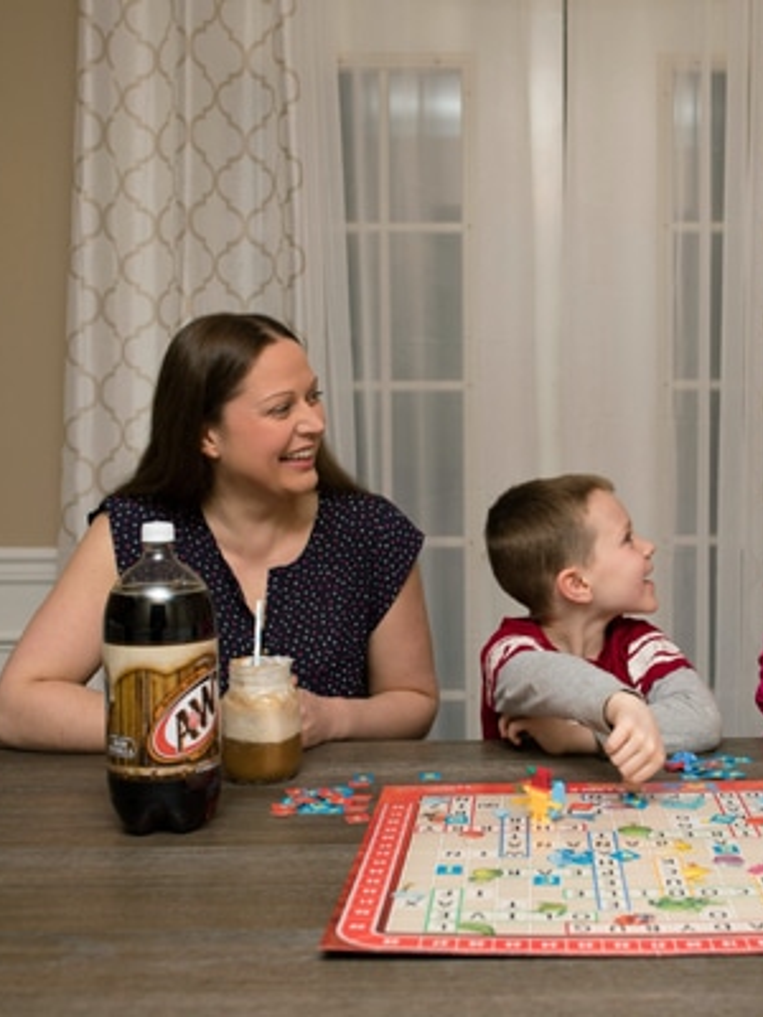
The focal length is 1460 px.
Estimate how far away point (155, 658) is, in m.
1.339
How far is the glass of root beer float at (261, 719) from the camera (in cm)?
154.9
